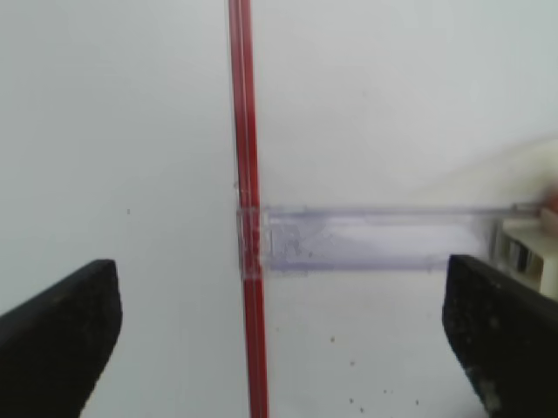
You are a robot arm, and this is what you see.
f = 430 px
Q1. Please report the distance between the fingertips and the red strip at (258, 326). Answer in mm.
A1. 138

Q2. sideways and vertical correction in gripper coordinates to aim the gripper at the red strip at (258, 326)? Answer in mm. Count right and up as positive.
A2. [-13, -95]

